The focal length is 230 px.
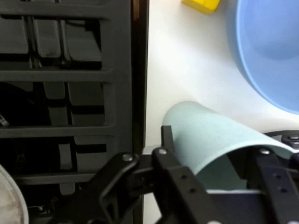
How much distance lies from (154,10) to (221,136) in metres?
0.155

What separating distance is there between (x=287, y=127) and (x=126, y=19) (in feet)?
0.801

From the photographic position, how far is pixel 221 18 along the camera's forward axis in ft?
0.781

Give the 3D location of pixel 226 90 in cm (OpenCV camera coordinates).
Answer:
(9.1, -2.6, 26.8)

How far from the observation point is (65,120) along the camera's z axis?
247 mm

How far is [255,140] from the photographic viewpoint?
13.0 cm

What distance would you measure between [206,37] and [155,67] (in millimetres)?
64

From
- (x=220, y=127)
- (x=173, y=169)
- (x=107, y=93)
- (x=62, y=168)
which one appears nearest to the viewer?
(x=173, y=169)

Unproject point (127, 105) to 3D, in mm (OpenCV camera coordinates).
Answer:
(-20, -6, 212)

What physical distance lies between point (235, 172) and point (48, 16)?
0.195 metres

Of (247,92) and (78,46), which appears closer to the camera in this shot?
(78,46)

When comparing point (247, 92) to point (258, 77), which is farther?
point (247, 92)

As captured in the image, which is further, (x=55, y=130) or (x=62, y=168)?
(x=62, y=168)

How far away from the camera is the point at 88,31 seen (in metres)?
0.220

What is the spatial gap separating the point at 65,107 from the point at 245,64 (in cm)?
17.8

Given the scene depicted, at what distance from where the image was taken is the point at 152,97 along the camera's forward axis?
0.872 feet

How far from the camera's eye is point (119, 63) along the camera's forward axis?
196 millimetres

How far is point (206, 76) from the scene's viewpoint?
0.854 ft

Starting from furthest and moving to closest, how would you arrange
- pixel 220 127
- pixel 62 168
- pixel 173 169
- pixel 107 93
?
pixel 62 168
pixel 107 93
pixel 220 127
pixel 173 169

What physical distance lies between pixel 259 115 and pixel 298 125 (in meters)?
0.058

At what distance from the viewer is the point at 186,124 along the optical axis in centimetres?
19.0

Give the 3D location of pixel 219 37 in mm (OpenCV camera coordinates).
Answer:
(75, -81, 245)

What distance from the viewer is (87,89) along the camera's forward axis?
0.765ft
